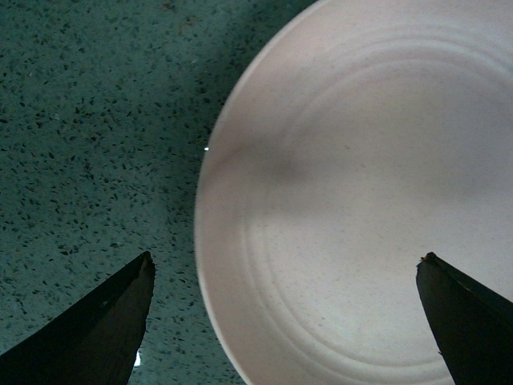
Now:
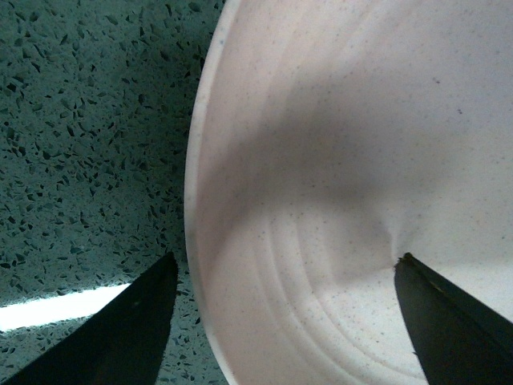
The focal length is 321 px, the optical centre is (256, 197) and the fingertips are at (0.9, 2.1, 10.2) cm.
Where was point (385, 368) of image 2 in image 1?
[326, 348]
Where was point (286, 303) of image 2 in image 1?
[254, 288]
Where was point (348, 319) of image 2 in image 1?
[298, 305]
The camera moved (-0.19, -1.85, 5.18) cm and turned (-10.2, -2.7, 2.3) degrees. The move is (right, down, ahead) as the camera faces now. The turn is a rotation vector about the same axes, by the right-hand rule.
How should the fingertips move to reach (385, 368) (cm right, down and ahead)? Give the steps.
Match in image 1: (326, 348)
Lens distortion: small
With the camera's turn undone = (326, 348) rotated by (10.2, 2.7, -2.3) degrees = (342, 281)
Parallax in y = 281 - 368 = -87 px
Pixels from centre = 281 - 197 = 84 px
Depth = (focal length * move down - pixels from centre * move ahead) / parallax = (321 * (-1.85) - 84 * 5.18) / (-87) = (-593.85 - 435.12) / (-87) = -1028.97 / (-87) = 11.8 cm
Right of the camera = (x - centre x) * depth / focal length = (385 - 256) * 11.8 / 321 = 4.7 cm
Down from the camera = (y - centre y) * depth / focal length = (368 - 197) * 11.8 / 321 = 6.3 cm
Offset = (right, down, depth) - fingertips = (4.7, 6.3, 11.8) - (0.9, 2.1, 10.2) = (3.8, 4.2, 1.6) cm
Would closing now pinch that exact spot? no
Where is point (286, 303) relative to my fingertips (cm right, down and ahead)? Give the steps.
Match in image 1: (254, 288)
Lens distortion: small
With the camera's turn undone = (254, 288) rotated by (10.2, 2.7, -2.3) degrees = (271, 228)
Parallax in y = 228 - 303 = -75 px
Pixels from centre = 228 - 197 = 31 px
Depth = (focal length * move down - pixels from centre * move ahead) / parallax = (321 * (-1.85) - 31 * 5.18) / (-75) = (-593.85 - 160.58) / (-75) = -754.43 / (-75) = 10.1 cm
Right of the camera = (x - centre x) * depth / focal length = (286 - 256) * 10.1 / 321 = 0.9 cm
Down from the camera = (y - centre y) * depth / focal length = (303 - 197) * 10.1 / 321 = 3.3 cm
Offset = (right, down, depth) - fingertips = (0.9, 3.3, 10.1) - (0.9, 2.1, 10.2) = (0.0, 1.2, -0.1) cm
Would closing now pinch that exact spot? maybe
